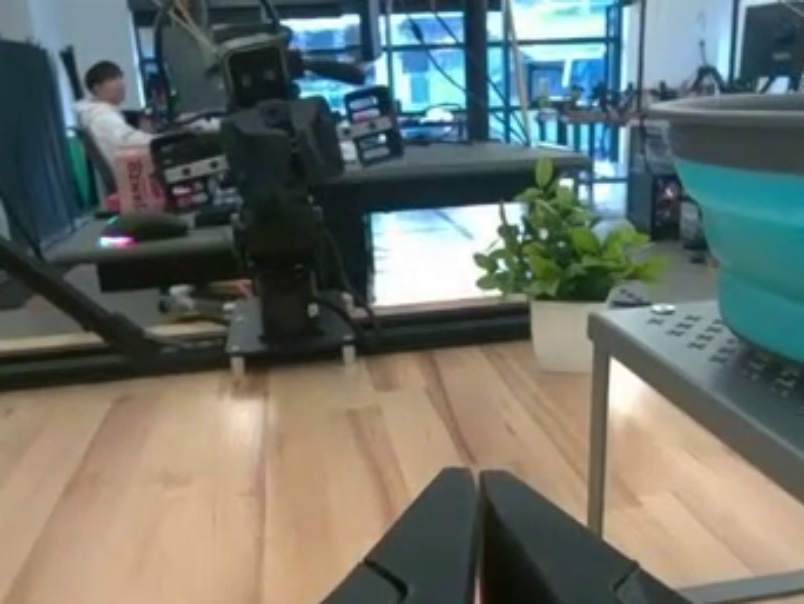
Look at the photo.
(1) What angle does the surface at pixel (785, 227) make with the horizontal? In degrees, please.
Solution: 61 deg.
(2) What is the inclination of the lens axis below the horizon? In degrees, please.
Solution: 16 deg.
